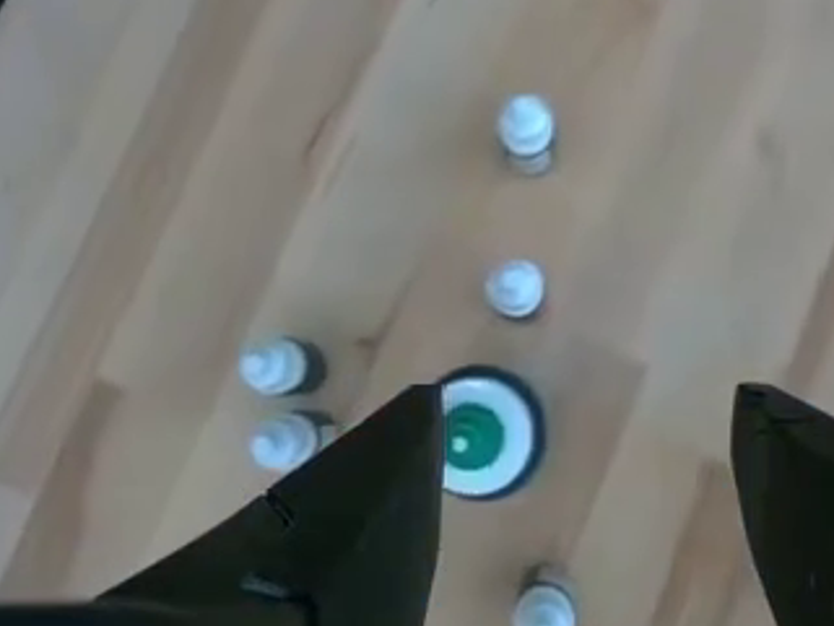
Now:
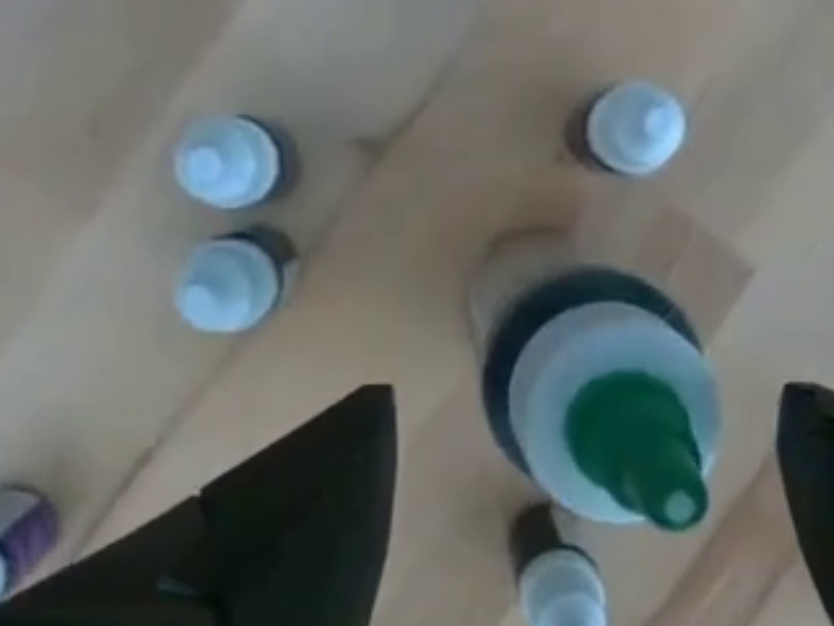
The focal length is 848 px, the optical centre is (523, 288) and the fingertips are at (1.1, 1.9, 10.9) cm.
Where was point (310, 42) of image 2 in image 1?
[319, 286]
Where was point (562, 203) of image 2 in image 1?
[500, 350]
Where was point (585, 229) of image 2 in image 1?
[519, 364]
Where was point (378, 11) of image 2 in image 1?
[357, 258]
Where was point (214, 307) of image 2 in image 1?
[272, 449]
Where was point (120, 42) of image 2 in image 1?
[208, 311]
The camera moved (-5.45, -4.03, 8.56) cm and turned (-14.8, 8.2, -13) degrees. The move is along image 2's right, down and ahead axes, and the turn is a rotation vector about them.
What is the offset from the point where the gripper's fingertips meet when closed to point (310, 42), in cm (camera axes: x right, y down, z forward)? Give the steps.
In image 1: (319, 286)
Lens distortion: small
Corrected for the turn = (319, 286) rotated by (14.8, -8.2, 13) degrees = (206, -8)
Shift in x = 206 − 310 = -104 px
Pixels from centre = 206 − 523 = -317 px
Depth = (focal length × move right − pixels from centre × move ahead) ÷ shift = (848 × (-5.45) − (-317) × 8.56) ÷ (-104) = (-4621.6 − (-2713.52)) ÷ (-104) = -1908.08 ÷ (-104) = 18.3 cm
Right of the camera = (x − centre x) × depth ÷ focal length = (310 − 523) × 18.3 ÷ 848 = -4.6 cm
Down from the camera = (y − centre y) × depth ÷ focal length = (42 − 288) × 18.3 ÷ 848 = -5.3 cm
Offset = (right, down, depth) − fingertips = (-4.6, -5.3, 18.3) − (1.1, 1.9, 10.9) = (-5.7, -7.2, 7.4) cm
If I closed now, would that point be between the fingertips? no
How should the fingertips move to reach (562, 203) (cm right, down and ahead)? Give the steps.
In image 1: (500, 350)
Lens distortion: small
Corrected for the turn = (500, 350) rotated by (14.8, -8.2, 13) degrees = (388, 109)
Shift in x = 388 − 562 = -174 px
Pixels from centre = 388 − 523 = -135 px
Depth = (focal length × move right − pixels from centre × move ahead) ÷ shift = (848 × (-5.45) − (-135) × 8.56) ÷ (-174) = (-4621.6 − (-1155.6)) ÷ (-174) = -3466 ÷ (-174) = 19.9 cm
Right of the camera = (x − centre x) × depth ÷ focal length = (562 − 523) × 19.9 ÷ 848 = 0.9 cm
Down from the camera = (y − centre y) × depth ÷ focal length = (203 − 288) × 19.9 ÷ 848 = -2.0 cm
Offset = (right, down, depth) − fingertips = (0.9, -2.0, 19.9) − (1.1, 1.9, 10.9) = (-0.2, -3.9, 9.0) cm
If I closed now, would that point be between the fingertips? no
